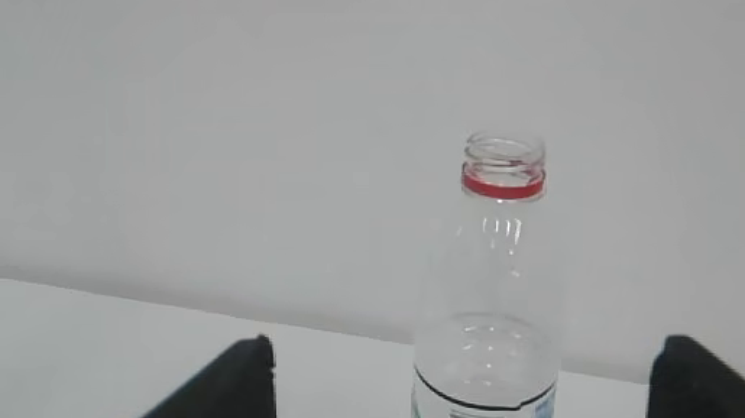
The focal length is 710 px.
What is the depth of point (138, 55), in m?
0.488
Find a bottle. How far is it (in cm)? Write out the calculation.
Pixel: (485, 346)
Edge pixels: (415, 358), (558, 368)
Apparent span = √((558 - 415)² + (368 - 358)²) = 143 px
True span ≈ 5.9 cm
Distance = focal length × true span / apparent span = 710 × 5.9 / 143 = 29.3 cm
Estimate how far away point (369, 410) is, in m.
0.450
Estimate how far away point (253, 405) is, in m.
0.105
